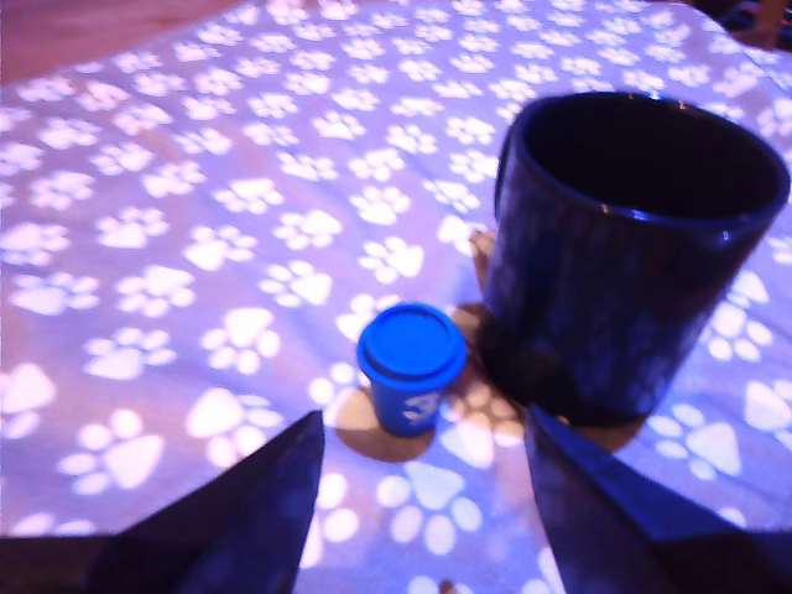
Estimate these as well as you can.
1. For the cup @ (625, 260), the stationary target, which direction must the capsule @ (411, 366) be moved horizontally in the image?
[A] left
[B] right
[B] right
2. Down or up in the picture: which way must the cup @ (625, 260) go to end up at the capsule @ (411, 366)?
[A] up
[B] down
[B] down
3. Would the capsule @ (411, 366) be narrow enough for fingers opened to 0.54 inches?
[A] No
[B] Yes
[A] No
